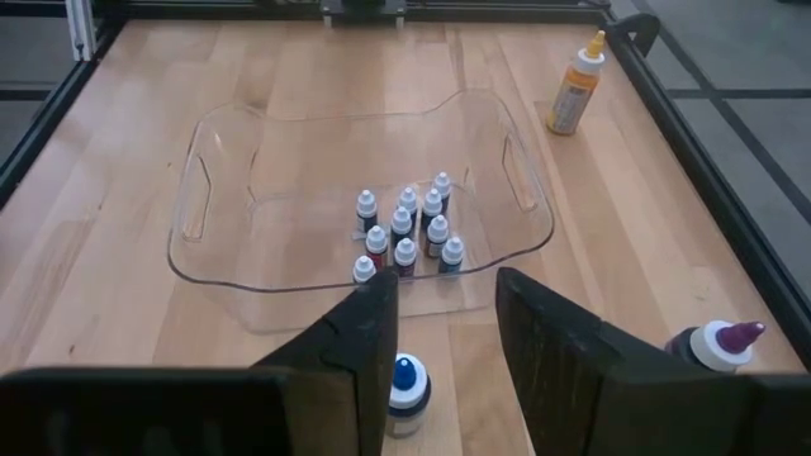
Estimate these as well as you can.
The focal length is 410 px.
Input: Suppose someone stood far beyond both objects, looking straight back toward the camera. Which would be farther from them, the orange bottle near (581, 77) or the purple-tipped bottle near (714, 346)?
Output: The purple-tipped bottle.
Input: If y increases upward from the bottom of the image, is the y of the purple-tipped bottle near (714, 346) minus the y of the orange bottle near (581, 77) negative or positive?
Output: Negative.
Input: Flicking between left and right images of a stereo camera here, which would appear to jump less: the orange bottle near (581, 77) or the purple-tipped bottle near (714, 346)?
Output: The orange bottle.
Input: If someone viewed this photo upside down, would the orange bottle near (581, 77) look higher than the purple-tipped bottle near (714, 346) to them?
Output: No.
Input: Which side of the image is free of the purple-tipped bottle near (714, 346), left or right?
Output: Left.
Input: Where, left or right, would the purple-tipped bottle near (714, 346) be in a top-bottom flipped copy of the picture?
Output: Right.
